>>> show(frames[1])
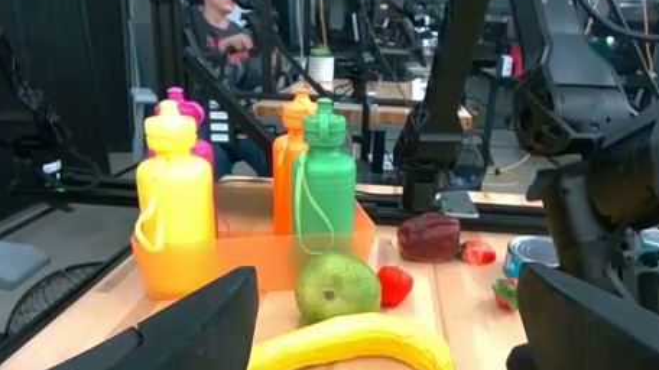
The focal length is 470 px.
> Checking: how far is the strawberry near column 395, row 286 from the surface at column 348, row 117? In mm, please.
about 1217 millimetres
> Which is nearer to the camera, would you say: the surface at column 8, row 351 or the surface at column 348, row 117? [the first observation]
the surface at column 8, row 351
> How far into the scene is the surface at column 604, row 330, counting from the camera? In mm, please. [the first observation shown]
about 72 millimetres
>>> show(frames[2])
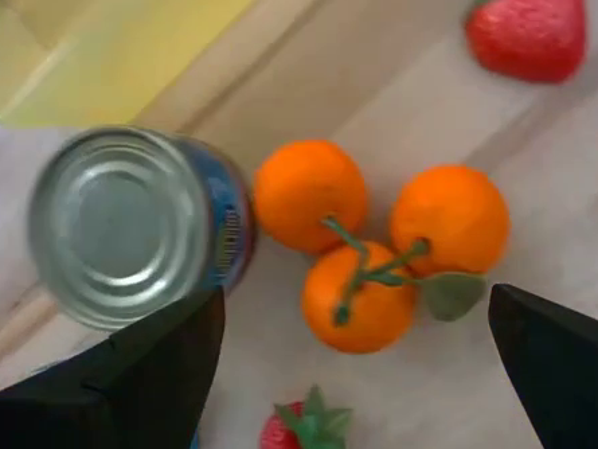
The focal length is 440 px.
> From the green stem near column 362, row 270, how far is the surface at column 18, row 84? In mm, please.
about 160 millimetres
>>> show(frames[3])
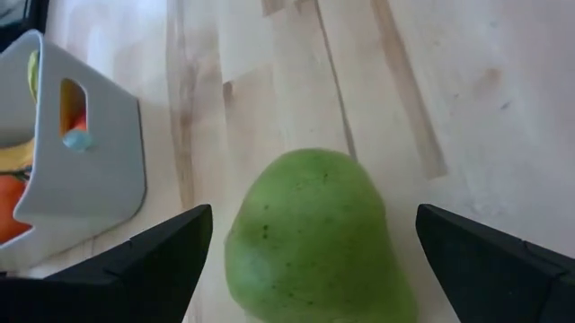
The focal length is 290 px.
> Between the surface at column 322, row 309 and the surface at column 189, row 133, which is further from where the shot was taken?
the surface at column 189, row 133
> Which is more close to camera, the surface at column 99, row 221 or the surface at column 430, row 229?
the surface at column 430, row 229
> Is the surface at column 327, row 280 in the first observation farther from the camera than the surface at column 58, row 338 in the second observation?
yes
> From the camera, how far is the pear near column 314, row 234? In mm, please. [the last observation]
about 105 millimetres
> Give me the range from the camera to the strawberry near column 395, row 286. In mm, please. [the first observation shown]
about 480 millimetres
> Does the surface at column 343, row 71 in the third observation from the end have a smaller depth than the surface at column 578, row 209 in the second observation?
no
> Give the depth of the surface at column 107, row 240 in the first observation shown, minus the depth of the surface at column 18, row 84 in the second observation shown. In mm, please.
2446 millimetres
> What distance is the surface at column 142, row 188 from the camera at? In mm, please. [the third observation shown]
about 232 millimetres
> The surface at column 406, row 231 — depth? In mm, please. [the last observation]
about 150 millimetres
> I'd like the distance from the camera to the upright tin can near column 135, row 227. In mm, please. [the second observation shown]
about 165 millimetres
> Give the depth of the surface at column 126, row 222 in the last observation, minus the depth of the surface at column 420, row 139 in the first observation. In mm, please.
-396 millimetres
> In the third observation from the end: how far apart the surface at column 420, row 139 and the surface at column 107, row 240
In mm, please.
about 2432 millimetres
